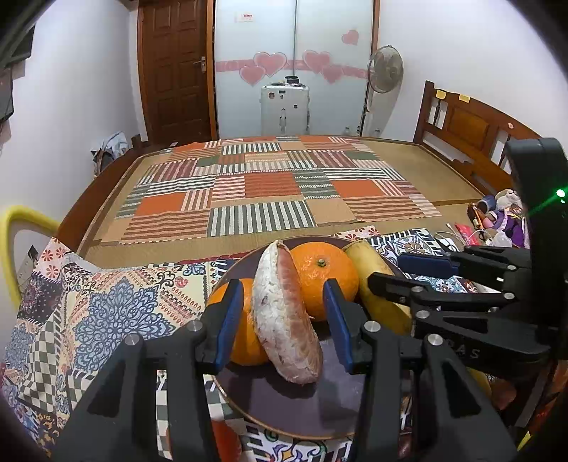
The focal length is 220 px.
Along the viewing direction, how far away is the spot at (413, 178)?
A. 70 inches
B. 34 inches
B. 34 inches
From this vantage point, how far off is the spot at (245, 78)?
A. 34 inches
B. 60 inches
B. 60 inches
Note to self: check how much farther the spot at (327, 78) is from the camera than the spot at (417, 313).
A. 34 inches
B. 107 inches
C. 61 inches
C. 61 inches
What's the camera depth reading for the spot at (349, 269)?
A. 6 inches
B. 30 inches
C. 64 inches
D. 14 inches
A. 6 inches
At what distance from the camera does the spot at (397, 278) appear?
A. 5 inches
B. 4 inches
A. 5 inches
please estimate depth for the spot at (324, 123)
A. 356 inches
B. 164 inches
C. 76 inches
C. 76 inches
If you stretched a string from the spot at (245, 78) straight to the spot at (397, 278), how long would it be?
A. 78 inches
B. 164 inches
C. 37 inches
A. 78 inches
